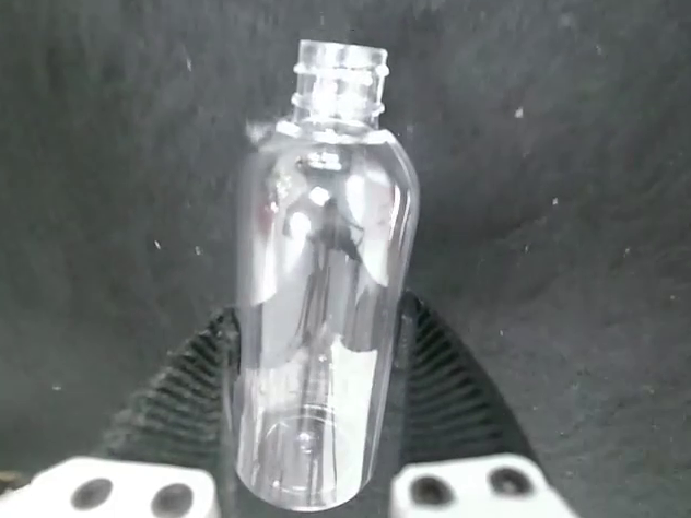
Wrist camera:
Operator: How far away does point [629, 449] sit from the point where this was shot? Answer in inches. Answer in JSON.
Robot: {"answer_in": 7.3}
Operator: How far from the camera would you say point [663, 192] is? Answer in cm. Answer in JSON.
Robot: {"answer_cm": 13.4}
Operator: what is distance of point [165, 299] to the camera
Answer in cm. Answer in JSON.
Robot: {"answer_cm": 15.8}
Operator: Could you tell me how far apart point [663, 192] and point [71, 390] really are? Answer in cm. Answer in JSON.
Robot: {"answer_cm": 20.2}
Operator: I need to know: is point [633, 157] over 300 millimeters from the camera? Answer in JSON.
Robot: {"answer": false}
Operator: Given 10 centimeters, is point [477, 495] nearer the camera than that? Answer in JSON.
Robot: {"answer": true}
